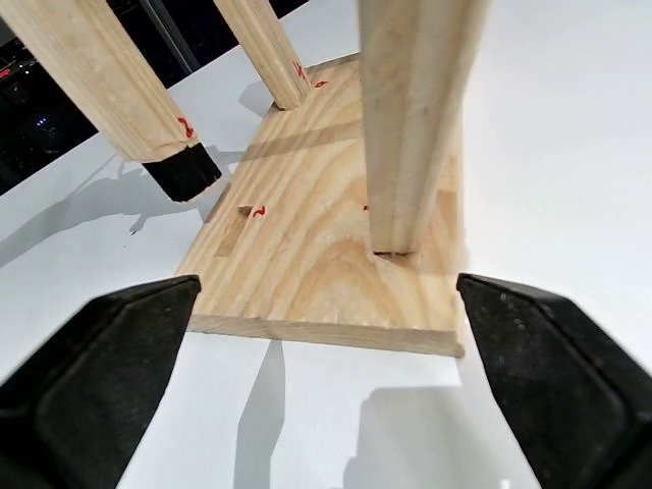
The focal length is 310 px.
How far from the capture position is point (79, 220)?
0.304 m

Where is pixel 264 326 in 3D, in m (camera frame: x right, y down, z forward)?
(-0.027, 0.028, 0.137)

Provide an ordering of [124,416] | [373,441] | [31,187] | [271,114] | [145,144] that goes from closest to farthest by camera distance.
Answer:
1. [124,416]
2. [373,441]
3. [145,144]
4. [271,114]
5. [31,187]

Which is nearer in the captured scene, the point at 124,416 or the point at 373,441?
the point at 124,416

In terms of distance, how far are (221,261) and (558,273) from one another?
15.3cm

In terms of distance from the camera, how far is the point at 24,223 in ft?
1.159

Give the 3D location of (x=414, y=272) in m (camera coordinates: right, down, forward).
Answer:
(0.033, 0.004, 0.116)

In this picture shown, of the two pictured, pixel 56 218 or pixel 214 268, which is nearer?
pixel 214 268

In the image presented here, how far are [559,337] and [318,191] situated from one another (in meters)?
0.129

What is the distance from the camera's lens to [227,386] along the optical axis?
0.473ft

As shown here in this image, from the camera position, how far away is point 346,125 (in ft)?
0.630

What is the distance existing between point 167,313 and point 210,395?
0.081m

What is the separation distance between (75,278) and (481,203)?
0.292 m

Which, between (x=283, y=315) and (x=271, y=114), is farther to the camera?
(x=271, y=114)

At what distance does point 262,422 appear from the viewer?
12.9cm

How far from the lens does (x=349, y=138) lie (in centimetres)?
18.4

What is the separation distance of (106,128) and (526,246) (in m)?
0.195

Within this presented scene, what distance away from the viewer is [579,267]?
123 millimetres

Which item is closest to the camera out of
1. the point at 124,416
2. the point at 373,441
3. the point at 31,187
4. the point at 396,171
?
the point at 124,416

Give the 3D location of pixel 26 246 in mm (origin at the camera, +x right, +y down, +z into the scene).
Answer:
(-305, -17, 315)

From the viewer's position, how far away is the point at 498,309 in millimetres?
77

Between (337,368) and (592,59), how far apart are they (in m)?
0.242

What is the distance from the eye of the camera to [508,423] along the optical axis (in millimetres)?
73
